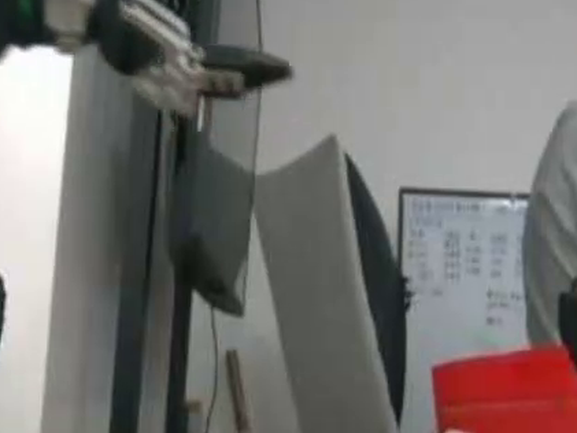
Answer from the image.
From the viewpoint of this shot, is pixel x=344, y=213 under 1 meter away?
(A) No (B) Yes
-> A
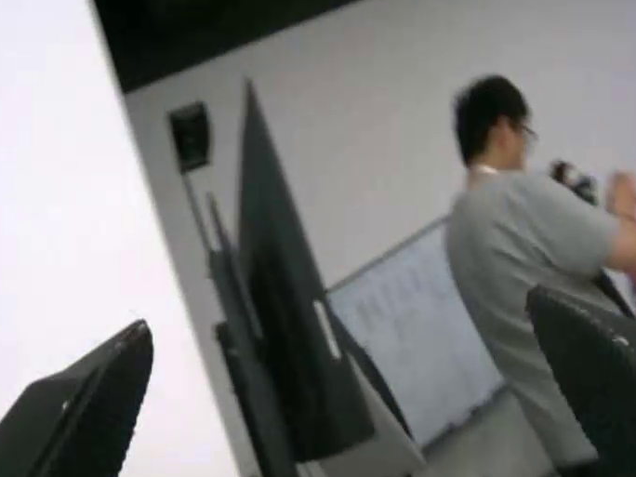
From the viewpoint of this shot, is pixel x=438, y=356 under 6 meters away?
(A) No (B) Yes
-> B
